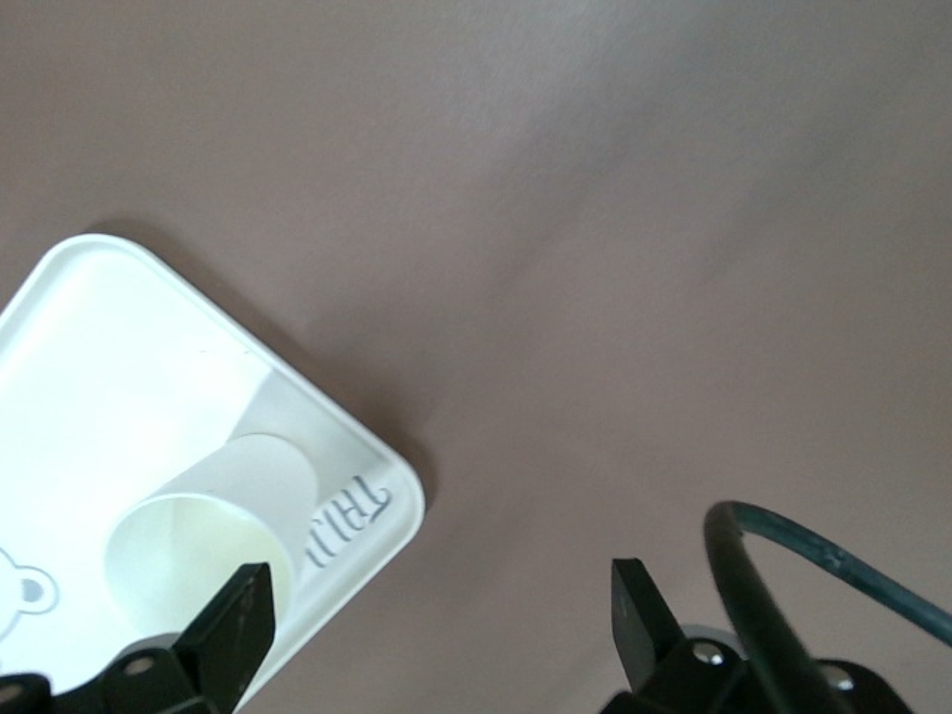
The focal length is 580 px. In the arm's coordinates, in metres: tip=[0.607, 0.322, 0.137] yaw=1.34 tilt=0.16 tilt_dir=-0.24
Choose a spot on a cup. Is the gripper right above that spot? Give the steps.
Cup: pixel (240, 506)
Spot straight below the gripper: (455, 402)
Error right in the picture ≈ -0.080 m
Error up in the picture ≈ -0.011 m
Picture right, in the arm's axes = (cos(yaw), sin(yaw)) = (cos(1.34), sin(1.34)) = (0.229, 0.973)
Picture up, in the arm's axes = (-sin(yaw), cos(yaw)) = (-0.973, 0.229)
Move = error right × picture right + error up × picture up = -0.080 × (0.229, 0.973) + (-0.011) × (-0.973, 0.229) = (-0.008, -0.080) m
Target = tip + move = (0.607, 0.322) + (-0.008, -0.080) = (0.599, 0.242) m
Distance to move = √((-0.008)² + (-0.080)²) = 0.080 m
Lined up (within 0.02 m)? 0.080 ≥ 0.02, so no
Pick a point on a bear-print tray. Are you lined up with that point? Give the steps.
Bear-print tray: pixel (130, 378)
Spot straight below the gripper: (455, 402)
Error right in the picture ≈ -0.163 m
Error up in the picture ≈ 0.017 m
Picture right, in the arm's axes = (cos(yaw), sin(yaw)) = (cos(1.34), sin(1.34)) = (0.229, 0.973)
Picture up, in the arm's axes = (-sin(yaw), cos(yaw)) = (-0.973, 0.229)
Move = error right × picture right + error up × picture up = -0.163 × (0.229, 0.973) + 0.017 × (-0.973, 0.229) = (-0.054, -0.155) m
Target = tip + move = (0.607, 0.322) + (-0.054, -0.155) = (0.553, 0.167) m
Distance to move = √((-0.054)² + (-0.155)²) = 0.164 m
Lined up (within 0.02 m)? 0.164 ≥ 0.02, so no
